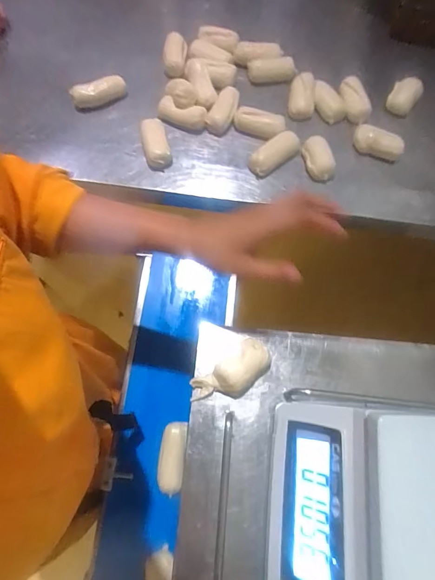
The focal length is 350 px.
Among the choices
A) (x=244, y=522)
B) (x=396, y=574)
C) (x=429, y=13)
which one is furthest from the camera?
(x=429, y=13)

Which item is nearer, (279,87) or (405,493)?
(405,493)

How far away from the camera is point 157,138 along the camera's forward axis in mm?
616

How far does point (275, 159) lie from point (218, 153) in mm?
106

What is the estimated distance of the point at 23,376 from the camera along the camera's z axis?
0.686 feet

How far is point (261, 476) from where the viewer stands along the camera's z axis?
0.38 meters

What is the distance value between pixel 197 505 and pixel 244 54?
75.1cm

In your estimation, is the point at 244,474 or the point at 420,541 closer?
the point at 420,541

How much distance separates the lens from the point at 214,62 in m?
0.68

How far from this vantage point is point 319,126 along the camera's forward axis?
2.098ft

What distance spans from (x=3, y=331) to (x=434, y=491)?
38.6 cm

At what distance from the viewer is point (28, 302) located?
226 mm

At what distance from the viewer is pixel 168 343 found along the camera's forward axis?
0.61 m

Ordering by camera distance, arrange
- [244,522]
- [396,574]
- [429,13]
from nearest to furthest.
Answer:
1. [396,574]
2. [244,522]
3. [429,13]

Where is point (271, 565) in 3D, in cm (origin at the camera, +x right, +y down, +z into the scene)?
(5.2, 26.6, 33.8)

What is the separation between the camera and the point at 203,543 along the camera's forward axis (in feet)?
1.19

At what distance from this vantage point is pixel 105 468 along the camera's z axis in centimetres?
53.6

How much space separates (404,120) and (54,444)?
70.7 centimetres

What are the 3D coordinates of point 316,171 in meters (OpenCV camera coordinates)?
(0.168, -0.202, 0.593)

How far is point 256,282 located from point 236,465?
67.9 cm

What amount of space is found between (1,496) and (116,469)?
1.340 feet

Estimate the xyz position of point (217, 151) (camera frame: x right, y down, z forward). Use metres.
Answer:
(0.000, -0.250, 0.632)

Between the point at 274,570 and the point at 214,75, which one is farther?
the point at 214,75
